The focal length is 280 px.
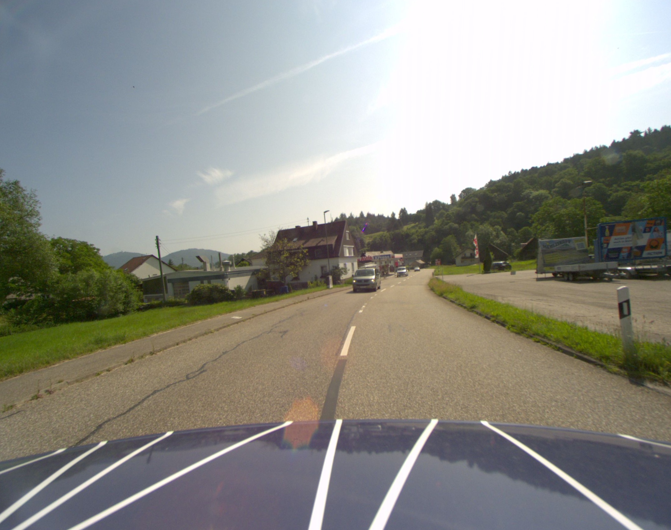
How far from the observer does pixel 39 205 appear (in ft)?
93.7

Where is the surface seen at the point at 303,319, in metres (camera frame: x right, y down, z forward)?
(-1.21, 2.09, 10.71)

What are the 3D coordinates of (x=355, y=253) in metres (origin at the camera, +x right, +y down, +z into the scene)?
(3.52, -1.96, 50.07)

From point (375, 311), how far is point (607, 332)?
7171 mm

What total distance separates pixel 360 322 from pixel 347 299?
8182 mm

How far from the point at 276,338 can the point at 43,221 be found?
33.1 meters

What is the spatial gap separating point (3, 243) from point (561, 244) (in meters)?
44.1

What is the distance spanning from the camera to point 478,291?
18.2 metres

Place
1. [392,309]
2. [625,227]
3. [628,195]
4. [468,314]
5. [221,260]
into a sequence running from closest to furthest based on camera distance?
[468,314], [392,309], [625,227], [221,260], [628,195]

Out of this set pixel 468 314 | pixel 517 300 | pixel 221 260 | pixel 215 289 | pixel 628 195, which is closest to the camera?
pixel 468 314

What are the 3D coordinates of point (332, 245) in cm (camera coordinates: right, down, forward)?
(-41, -288, 4273)

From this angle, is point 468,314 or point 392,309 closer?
point 468,314

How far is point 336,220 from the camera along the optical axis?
47079mm

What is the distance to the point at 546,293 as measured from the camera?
14.0 metres

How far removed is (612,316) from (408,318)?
580 cm

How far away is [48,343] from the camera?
1742cm

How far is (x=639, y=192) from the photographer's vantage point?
54491 mm

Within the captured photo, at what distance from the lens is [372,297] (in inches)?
715

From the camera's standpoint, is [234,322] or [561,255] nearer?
[234,322]

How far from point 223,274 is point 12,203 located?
72.2ft

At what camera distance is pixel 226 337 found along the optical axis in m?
8.13

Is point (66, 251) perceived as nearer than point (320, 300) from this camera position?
No

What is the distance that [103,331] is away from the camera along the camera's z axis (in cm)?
1986
